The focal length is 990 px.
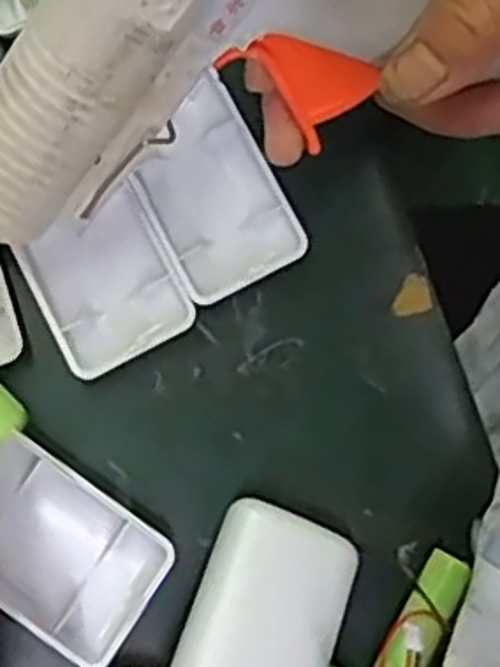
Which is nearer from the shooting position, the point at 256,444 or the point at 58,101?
the point at 58,101

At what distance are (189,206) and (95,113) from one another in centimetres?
8.6

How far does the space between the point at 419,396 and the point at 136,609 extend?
119mm

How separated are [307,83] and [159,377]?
11.5 centimetres

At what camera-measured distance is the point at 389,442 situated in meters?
0.355

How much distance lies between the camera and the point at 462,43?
26.5 cm

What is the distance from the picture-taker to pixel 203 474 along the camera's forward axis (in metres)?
0.348

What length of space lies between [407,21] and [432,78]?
1.9 centimetres

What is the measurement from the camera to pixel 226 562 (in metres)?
0.335

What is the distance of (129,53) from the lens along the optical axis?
0.838 feet

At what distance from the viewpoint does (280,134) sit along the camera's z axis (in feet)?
1.008

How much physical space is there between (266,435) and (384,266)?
0.072 m

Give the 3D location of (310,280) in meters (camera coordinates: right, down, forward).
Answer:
(0.021, -0.019, 0.352)

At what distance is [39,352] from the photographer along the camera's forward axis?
335mm

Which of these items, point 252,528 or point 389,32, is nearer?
point 389,32

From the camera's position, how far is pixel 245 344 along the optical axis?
1.146ft

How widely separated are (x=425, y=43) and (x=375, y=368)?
125 millimetres

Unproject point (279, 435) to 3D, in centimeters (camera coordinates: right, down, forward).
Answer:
(1.0, 3.4, 35.2)

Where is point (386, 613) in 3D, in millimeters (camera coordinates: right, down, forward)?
(44, 91, 352)

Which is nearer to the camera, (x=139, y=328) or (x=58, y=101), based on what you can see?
(x=58, y=101)

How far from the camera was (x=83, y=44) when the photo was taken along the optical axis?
0.254m
